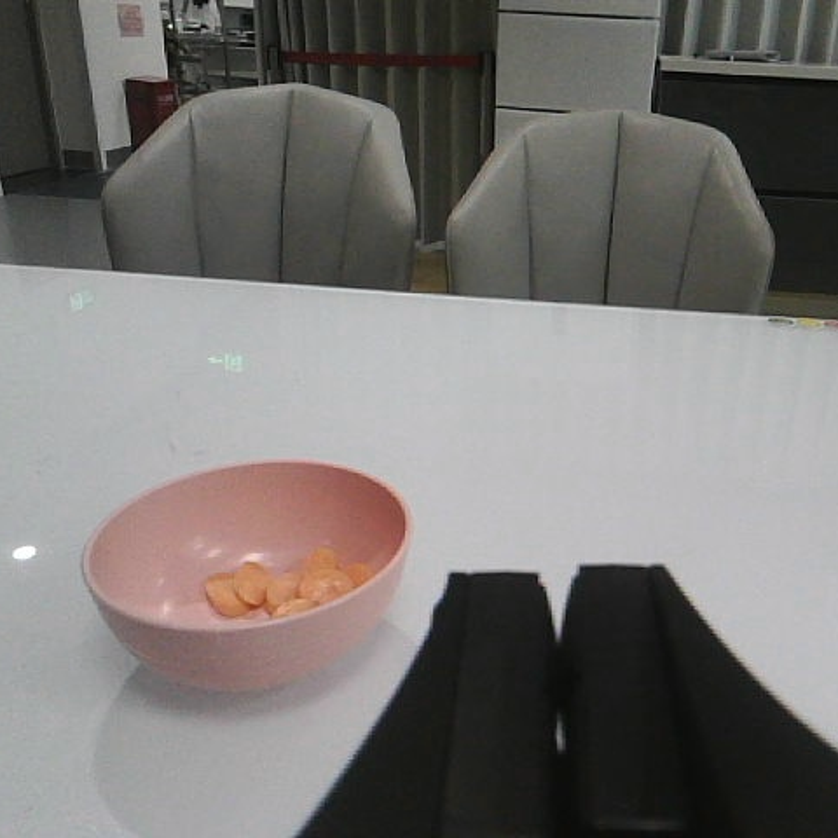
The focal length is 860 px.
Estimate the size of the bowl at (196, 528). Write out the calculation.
Physical span: about 12.7 cm
Edges: (99, 607), (407, 545)
Span in pixels = sqrt((407 - 99)^2 + (607 - 545)^2) = 314 px
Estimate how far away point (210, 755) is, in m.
0.336
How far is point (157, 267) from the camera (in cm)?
132.6
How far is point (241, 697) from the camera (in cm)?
36.5
